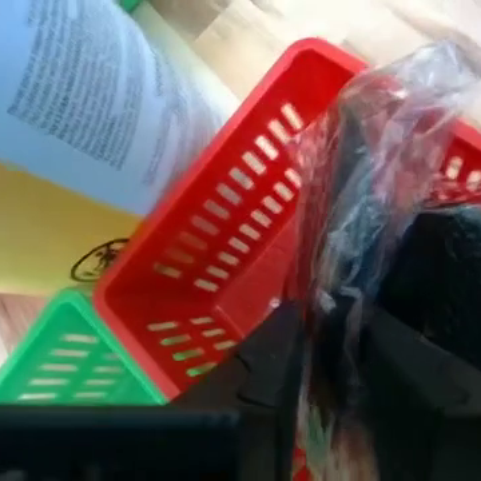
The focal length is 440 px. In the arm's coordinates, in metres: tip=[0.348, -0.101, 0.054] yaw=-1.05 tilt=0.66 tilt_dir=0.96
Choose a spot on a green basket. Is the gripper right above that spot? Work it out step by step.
Green basket: at (68, 366)
Spot straight below the gripper: (364, 325)
Offset right in the image ≈ -0.108 m
Offset up in the image ≈ -0.016 m
Image right, in the arm's axes = (cos(yaw), sin(yaw)) = (cos(-1.05), sin(-1.05)) = (0.498, -0.867)
Image up, in the arm's axes = (-sin(yaw), cos(yaw)) = (0.867, 0.498)
Move = offset right * image right + offset up * image up = -0.108 * (0.498, -0.867) + (-0.016) * (0.867, 0.498) = (-0.068, 0.086) m
New position = tip + move = (0.348, -0.101) + (-0.068, 0.086) = (0.280, -0.015) m
Distance to move = sqrt((-0.068)^2 + 0.086^2) = 0.110 m
Lined up (within 0.02 m)? 0.110 >= 0.02, so no
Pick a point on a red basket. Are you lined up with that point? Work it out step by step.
Red basket: at (187, 291)
Spot straight below the gripper: (364, 325)
Offset right in the image ≈ -0.065 m
Offset up in the image ≈ 0.012 m
Image right, in the arm's axes = (cos(yaw), sin(yaw)) = (cos(-1.05), sin(-1.05)) = (0.498, -0.867)
Image up, in the arm's axes = (-sin(yaw), cos(yaw)) = (0.867, 0.498)
Move = offset right * image right + offset up * image up = -0.065 * (0.498, -0.867) + 0.012 * (0.867, 0.498) = (-0.022, 0.062) m
New position = tip + move = (0.348, -0.101) + (-0.022, 0.062) = (0.326, -0.039) m
Distance to move = sqrt((-0.022)^2 + 0.062^2) = 0.066 m
Lined up (within 0.02 m)? 0.066 >= 0.02, so no
